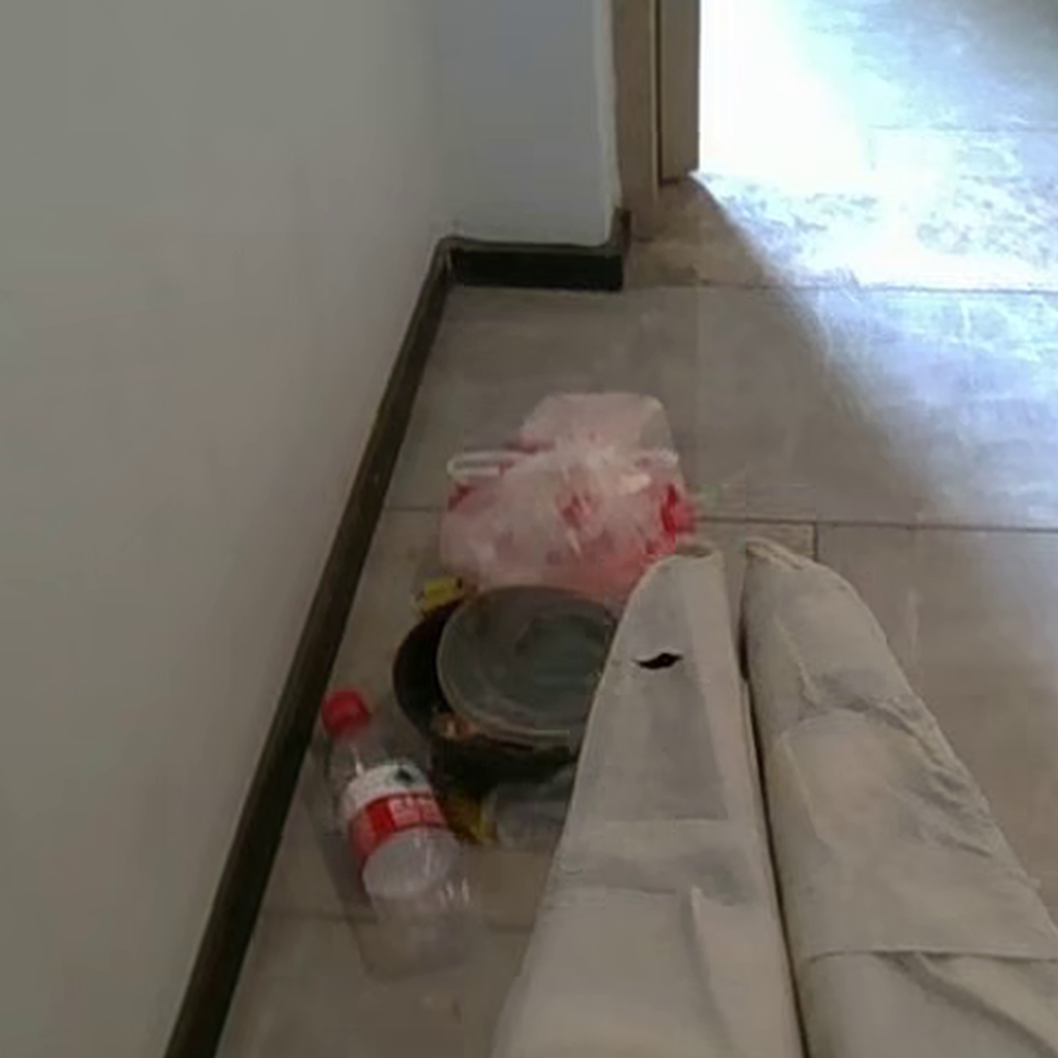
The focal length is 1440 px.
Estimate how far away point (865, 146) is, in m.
1.666
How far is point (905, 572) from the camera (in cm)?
113.5
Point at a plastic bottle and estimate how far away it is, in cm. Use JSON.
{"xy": [386, 803], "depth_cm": 90.4}
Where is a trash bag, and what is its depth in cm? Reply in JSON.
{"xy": [570, 502], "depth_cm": 105.0}
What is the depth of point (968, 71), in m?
1.811
